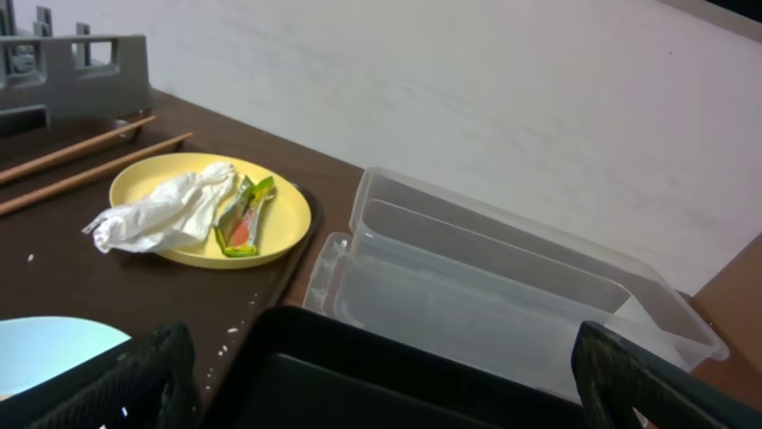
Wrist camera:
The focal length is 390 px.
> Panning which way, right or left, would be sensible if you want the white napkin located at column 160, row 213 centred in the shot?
left
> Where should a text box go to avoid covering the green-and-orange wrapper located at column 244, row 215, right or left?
right
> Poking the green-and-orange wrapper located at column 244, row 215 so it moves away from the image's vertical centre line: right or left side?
right
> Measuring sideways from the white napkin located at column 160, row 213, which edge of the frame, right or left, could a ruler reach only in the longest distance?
right
